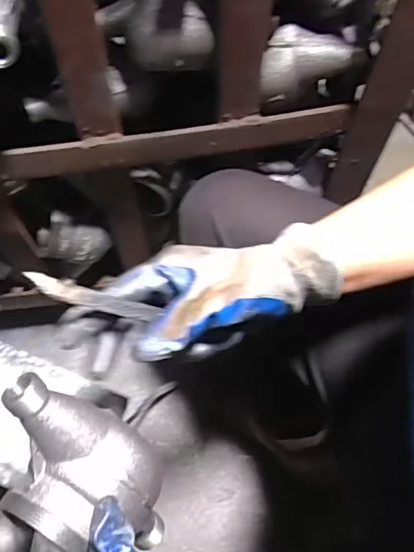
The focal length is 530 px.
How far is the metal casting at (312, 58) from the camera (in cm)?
48.9
